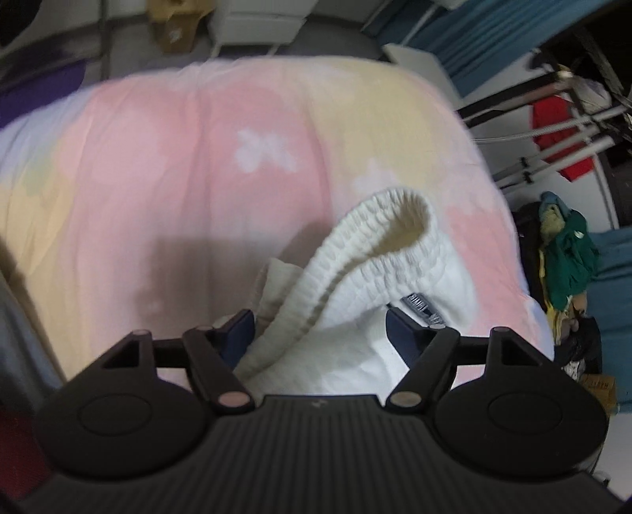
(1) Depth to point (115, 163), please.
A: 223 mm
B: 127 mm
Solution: A
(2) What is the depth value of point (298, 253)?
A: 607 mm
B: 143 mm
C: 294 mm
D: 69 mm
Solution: C
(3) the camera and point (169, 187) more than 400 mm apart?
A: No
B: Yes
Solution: A
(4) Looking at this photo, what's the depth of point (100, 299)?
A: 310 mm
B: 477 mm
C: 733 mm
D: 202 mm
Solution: D
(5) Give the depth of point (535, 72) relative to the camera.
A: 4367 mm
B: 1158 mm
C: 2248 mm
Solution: B
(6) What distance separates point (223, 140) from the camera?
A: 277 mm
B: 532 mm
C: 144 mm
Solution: A
